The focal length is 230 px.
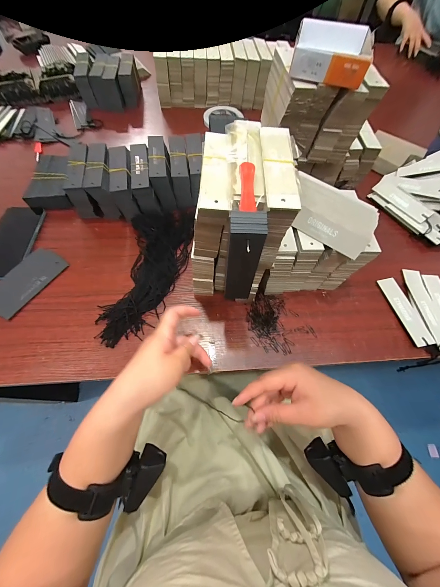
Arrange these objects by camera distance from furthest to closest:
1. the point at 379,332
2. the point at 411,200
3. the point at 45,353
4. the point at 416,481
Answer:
the point at 411,200 > the point at 379,332 > the point at 45,353 > the point at 416,481

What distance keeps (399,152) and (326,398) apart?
2.084 ft

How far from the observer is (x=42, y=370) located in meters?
0.343

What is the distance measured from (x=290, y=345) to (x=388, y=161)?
53.3 centimetres

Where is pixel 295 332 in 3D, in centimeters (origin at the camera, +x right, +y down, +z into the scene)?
(12.5, 6.4, 38.6)

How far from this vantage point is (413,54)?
2.853 feet

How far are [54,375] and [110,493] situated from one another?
0.182 metres

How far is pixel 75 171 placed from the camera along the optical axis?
42.9 cm

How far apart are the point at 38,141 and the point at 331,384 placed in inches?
31.19

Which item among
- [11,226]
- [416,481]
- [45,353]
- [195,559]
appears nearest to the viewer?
[195,559]

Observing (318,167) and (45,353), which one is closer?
(45,353)

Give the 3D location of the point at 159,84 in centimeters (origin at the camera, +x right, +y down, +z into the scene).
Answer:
(-16.3, -56.2, 62.7)

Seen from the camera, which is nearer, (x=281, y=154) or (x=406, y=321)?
(x=281, y=154)

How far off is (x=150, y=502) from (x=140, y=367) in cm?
26.5

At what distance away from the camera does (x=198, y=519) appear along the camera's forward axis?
27.8 cm

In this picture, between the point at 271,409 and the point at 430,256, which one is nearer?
the point at 271,409

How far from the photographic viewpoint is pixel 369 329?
0.396 metres

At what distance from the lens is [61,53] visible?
722 mm

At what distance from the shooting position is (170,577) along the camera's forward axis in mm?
194

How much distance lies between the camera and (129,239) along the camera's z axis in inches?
18.32

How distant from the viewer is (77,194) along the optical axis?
42.4 centimetres

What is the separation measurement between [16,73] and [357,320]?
3.366ft

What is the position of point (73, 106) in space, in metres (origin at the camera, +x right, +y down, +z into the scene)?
(-0.395, -0.504, 0.631)
